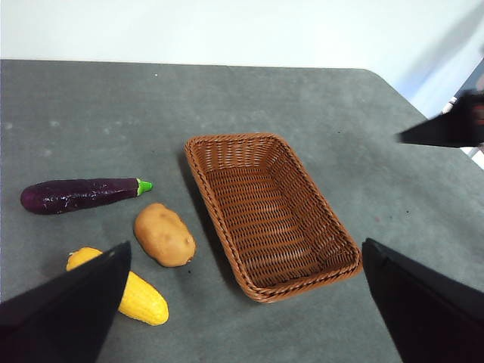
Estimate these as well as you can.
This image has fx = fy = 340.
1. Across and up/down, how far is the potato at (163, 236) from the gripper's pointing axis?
To center the potato at (163, 236) on the tool axis, the gripper moves 10.6 cm left and 14.4 cm down.
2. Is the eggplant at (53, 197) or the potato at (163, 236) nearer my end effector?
The jaws are nearer to one of the eggplant at (53, 197) and the potato at (163, 236), namely the potato.
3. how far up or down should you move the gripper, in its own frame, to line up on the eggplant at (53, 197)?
The TCP, moving up or down in gripper coordinates to center on the eggplant at (53, 197), needs to go 10.4 cm down.
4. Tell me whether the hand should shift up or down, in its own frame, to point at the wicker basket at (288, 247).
In the gripper's own frame, pointing straight at the wicker basket at (288, 247) requires the gripper to move down.
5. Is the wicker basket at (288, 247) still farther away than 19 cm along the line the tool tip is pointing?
Yes
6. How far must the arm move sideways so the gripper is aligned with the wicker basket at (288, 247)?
Centering the tool tip on the wicker basket at (288, 247) calls for a sideways translation of 6.4 cm right.
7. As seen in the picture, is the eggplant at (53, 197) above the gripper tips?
Yes.
